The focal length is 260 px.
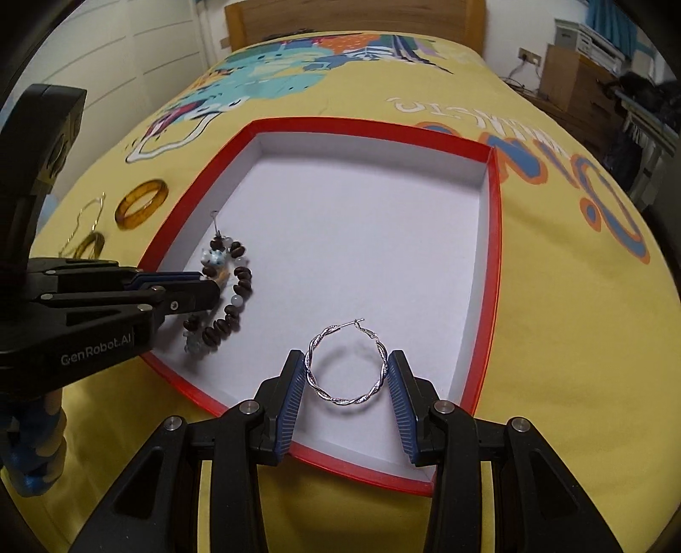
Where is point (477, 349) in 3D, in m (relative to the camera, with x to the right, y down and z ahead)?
(0.057, 0.026, 0.103)

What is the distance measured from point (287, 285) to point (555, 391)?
0.562 feet

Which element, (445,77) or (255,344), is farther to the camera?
(445,77)

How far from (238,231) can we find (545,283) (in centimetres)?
22.1

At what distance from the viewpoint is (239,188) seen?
20.3cm

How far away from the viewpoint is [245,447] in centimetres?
5.8

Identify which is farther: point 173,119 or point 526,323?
point 173,119

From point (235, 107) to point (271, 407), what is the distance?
484mm

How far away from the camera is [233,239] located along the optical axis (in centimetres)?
17.3

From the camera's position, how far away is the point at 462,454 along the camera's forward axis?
2.16 inches

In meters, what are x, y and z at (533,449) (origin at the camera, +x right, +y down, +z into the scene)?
(0.055, 0.047, 0.051)

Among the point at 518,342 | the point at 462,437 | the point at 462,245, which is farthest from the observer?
the point at 462,245

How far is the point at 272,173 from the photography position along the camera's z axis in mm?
208

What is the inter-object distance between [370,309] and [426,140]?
129 mm

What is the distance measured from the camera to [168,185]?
0.762ft

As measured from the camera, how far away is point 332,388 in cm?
12.1

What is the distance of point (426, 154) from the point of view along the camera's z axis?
6.76 inches
